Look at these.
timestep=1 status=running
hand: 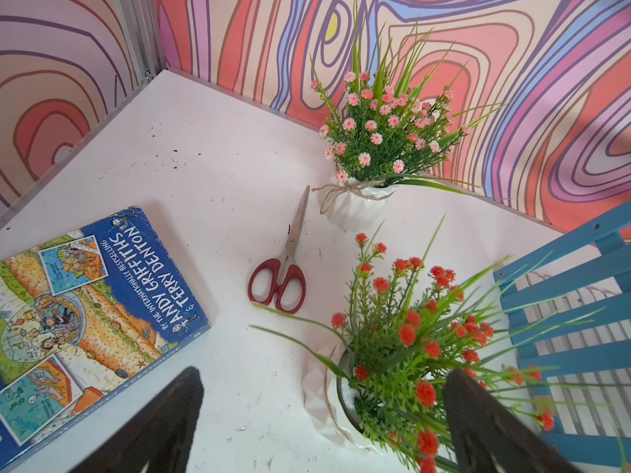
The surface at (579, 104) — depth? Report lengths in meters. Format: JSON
{"value_m": 0.372}

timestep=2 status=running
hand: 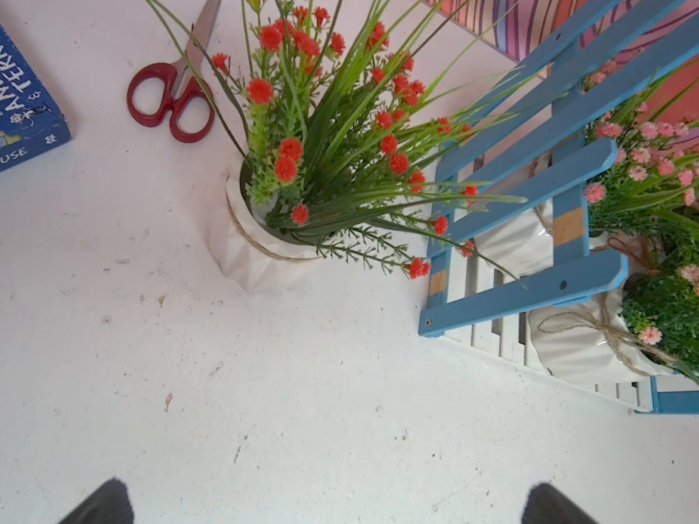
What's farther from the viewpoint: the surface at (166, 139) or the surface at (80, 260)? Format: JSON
{"value": "surface at (166, 139)"}

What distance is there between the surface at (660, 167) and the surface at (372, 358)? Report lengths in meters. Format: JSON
{"value_m": 0.220}

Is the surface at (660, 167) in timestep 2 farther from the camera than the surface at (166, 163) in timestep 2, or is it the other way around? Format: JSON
{"value": "surface at (166, 163) in timestep 2"}

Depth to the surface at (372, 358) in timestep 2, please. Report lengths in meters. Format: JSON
{"value_m": 0.328}

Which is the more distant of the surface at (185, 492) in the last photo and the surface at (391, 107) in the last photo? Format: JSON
{"value": "surface at (185, 492) in the last photo"}

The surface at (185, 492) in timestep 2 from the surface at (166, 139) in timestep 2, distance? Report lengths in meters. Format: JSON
{"value_m": 0.235}

